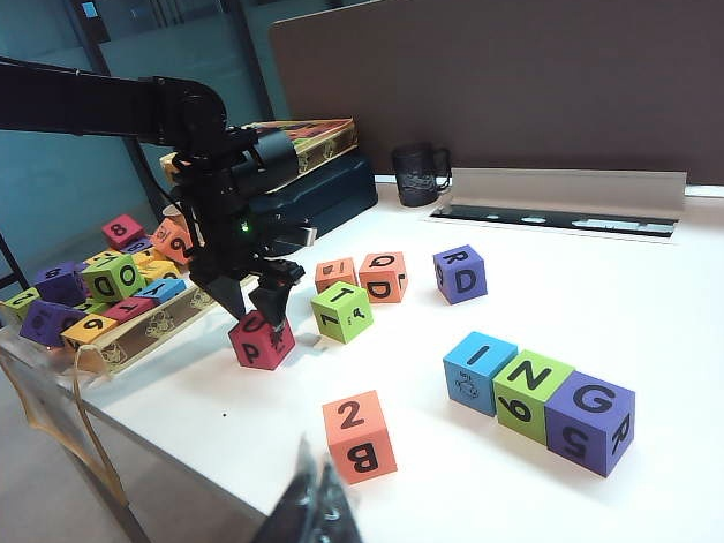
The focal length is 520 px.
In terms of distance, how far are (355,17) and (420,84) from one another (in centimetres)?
16.6

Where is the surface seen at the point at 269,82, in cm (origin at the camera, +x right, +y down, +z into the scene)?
(-62.5, -127.4, 354.4)

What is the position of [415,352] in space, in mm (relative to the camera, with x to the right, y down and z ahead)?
(60, 91, 589)

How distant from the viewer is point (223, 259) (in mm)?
559

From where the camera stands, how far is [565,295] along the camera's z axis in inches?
24.49

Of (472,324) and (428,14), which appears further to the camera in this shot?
(428,14)

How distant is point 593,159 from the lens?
0.820 metres

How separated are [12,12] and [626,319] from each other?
3059 mm

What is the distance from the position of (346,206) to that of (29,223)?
2.455 meters

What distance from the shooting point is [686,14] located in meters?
0.654

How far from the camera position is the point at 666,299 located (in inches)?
22.73

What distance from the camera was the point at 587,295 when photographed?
0.613 meters

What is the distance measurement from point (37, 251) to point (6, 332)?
223.5cm

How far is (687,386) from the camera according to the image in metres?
0.463

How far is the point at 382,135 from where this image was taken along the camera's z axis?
1.035 meters

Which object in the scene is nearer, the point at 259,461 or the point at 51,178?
the point at 259,461

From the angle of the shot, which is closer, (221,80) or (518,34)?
(518,34)

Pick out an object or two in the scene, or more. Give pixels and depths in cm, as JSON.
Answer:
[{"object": "purple block", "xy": [589, 421], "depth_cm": 39.2}, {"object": "blue fish block", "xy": [477, 369], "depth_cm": 46.6}, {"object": "lime green block", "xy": [533, 392], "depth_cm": 42.8}]
